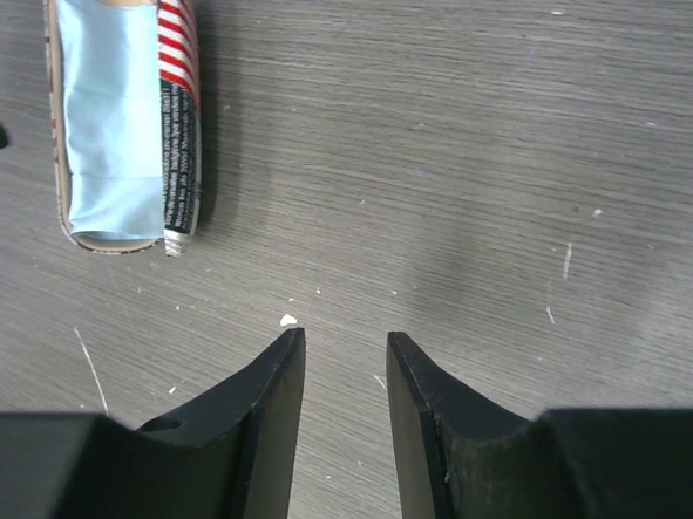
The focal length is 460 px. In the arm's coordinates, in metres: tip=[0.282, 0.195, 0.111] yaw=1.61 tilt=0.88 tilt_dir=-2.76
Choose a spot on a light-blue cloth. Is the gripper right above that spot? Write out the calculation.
Light-blue cloth: pixel (111, 43)
Spot straight below the gripper: (418, 309)
Gap right in the image ≈ -0.173 m
Gap up in the image ≈ 0.152 m
Image right, in the arm's axes = (cos(yaw), sin(yaw)) = (cos(1.61), sin(1.61)) = (-0.039, 0.999)
Image up, in the arm's axes = (-sin(yaw), cos(yaw)) = (-0.999, -0.039)
Move = gap right * image right + gap up * image up = -0.173 * (-0.039, 0.999) + 0.152 * (-0.999, -0.039) = (-0.145, -0.179) m
New position = tip + move = (0.282, 0.195) + (-0.145, -0.179) = (0.137, 0.016) m
Length of the move = sqrt((-0.145)^2 + (-0.179)^2) = 0.230 m
Lined up (within 0.02 m)? 0.230 >= 0.02, so no
